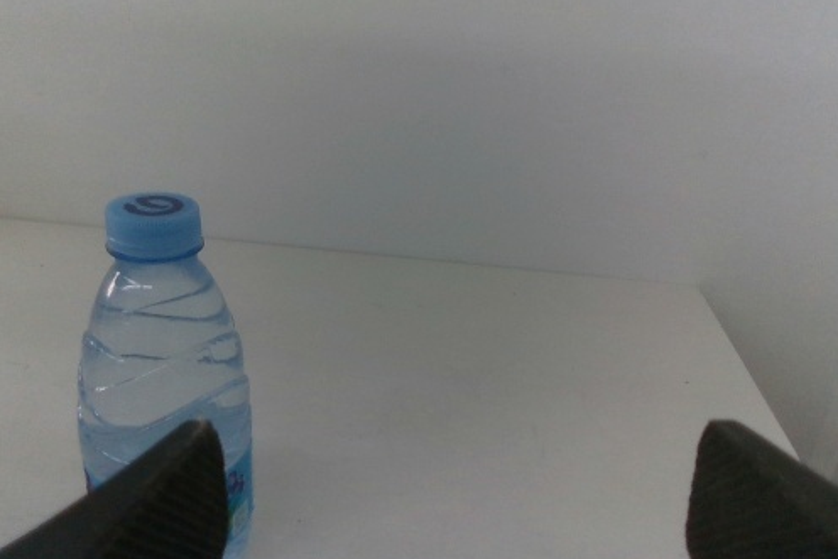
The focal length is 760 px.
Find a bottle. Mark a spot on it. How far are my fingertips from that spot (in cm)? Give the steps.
Where the fingertips would meet: pixel (454, 483), depth ≈ 11.9 cm
Bottle: pixel (161, 377), depth ≈ 27.5 cm
Forward = object depth − fingertip depth = 27.5 − 11.9 = 15.6 cm
Right of the fingertips ≈ -9.6 cm
Down from the fingertips ≈ 0.4 cm
Total distance = √(forward² + right² + down²) = √(15.6² + (-9.6)² + 0.4²) = 18.3 cm
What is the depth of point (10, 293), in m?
0.543
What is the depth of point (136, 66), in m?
0.606
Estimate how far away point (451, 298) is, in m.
0.597
